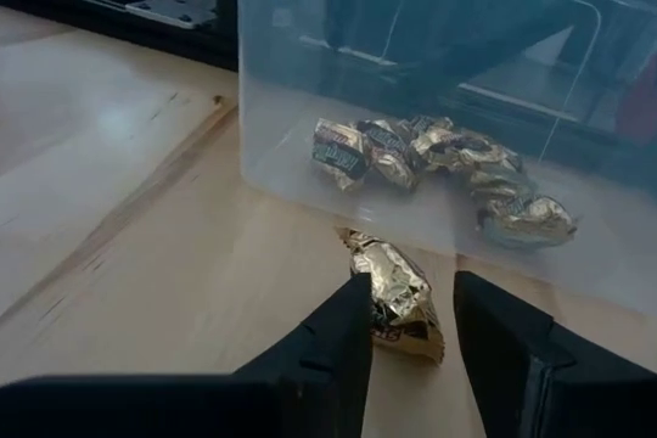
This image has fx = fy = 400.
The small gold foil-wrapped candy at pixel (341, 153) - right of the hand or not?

nope

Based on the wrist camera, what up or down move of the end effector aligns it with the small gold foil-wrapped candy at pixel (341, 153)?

up by 0.8 inches

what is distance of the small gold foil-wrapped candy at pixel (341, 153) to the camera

around 7.6 inches

